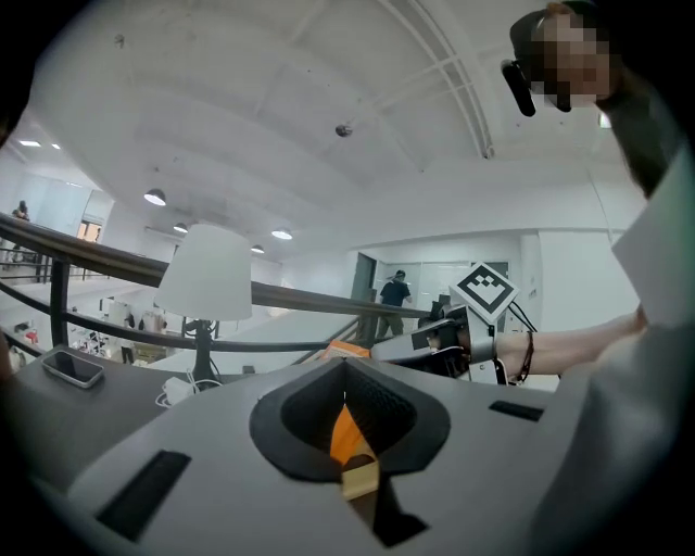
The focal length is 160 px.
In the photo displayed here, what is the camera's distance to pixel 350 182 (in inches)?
127.87

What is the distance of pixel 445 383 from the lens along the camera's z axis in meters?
0.061

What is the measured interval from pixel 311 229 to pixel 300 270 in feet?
4.522

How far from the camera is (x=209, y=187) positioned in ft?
10.017

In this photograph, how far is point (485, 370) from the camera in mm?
124

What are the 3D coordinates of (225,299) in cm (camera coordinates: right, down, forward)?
(-21.5, 3.7, 25.5)

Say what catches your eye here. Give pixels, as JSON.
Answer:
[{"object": "packet", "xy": [351, 351]}]

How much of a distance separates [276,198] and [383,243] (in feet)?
9.550

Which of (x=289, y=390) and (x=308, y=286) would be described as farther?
(x=308, y=286)

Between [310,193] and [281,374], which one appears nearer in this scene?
[281,374]

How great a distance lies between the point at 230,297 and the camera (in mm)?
266

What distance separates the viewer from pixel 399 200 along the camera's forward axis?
282.5 cm

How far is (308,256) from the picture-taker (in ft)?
16.667

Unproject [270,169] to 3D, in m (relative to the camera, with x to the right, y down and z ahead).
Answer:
(-1.566, -2.296, 2.905)

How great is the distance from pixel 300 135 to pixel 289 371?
11.037 feet

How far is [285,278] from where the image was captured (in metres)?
5.621

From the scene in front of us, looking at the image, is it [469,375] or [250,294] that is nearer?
[469,375]

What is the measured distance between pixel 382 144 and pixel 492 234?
2.199 metres
